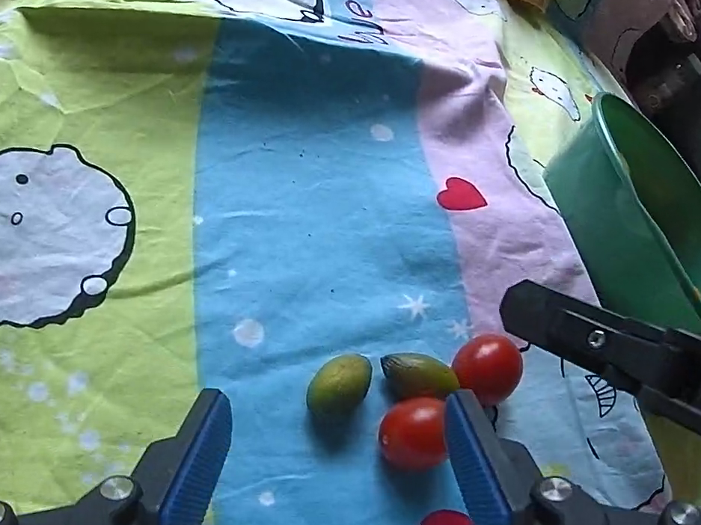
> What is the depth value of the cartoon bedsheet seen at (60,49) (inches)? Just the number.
6.0
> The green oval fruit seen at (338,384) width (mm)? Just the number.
17
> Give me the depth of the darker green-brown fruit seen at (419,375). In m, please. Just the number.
0.159
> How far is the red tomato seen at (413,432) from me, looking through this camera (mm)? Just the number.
139
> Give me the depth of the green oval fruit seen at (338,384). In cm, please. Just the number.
14.4
